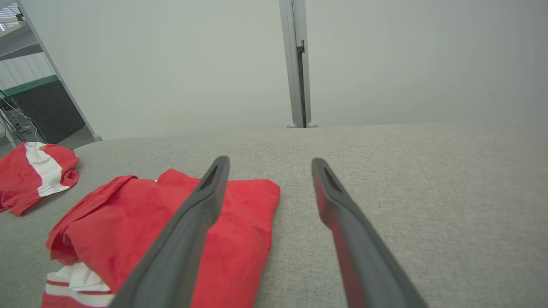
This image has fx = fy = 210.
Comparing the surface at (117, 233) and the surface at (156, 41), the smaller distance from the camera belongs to the surface at (117, 233).
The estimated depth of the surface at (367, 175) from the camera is 0.263 metres.
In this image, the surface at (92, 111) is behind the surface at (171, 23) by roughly 0.283 metres.
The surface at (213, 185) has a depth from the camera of 0.084 metres.
